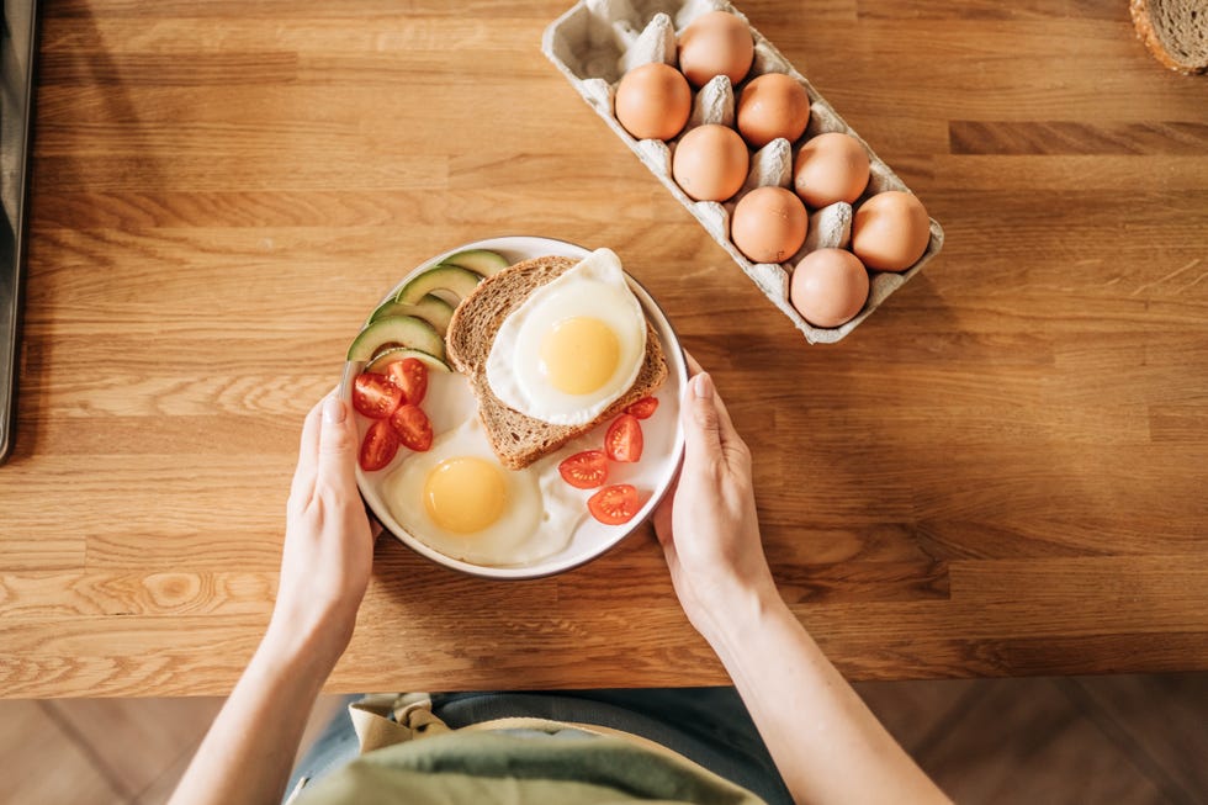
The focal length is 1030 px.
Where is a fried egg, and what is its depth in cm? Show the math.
Location: (480, 501)
Endpoints: (386, 478), (573, 528)
Apparent span = sqrt((573 - 386)**2 + (528 - 478)**2) = 194 px
Actual span ~ 11.4 cm
Depth = focal length * actual span / apparent span = 1030 * 11.4 / 194 = 60.5 cm
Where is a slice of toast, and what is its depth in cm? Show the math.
Location: (480, 338)
Endpoints: (475, 289), (576, 434)
Apparent span = sqrt((576 - 475)**2 + (434 - 289)**2) = 177 px
Actual span ~ 10.6 cm
Depth = focal length * actual span / apparent span = 1030 * 10.6 / 177 = 61.7 cm
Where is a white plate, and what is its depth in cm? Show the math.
Location: (634, 474)
Endpoints: (439, 562), (668, 323)
Apparent span = sqrt((668 - 439)**2 + (562 - 323)**2) = 331 px
Actual span ~ 20.0 cm
Depth = focal length * actual span / apparent span = 1030 * 20.0 / 331 = 62.2 cm
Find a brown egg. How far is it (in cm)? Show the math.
Location: (890, 231)
Endpoints: (868, 266), (912, 195)
Apparent span = sqrt((912 - 868)**2 + (266 - 195)**2) = 84 px
Actual span ~ 4.9 cm
Depth = focal length * actual span / apparent span = 1030 * 4.9 / 84 = 60.1 cm
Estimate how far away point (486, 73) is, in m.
0.674
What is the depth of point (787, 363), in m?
0.658
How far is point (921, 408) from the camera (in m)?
0.661
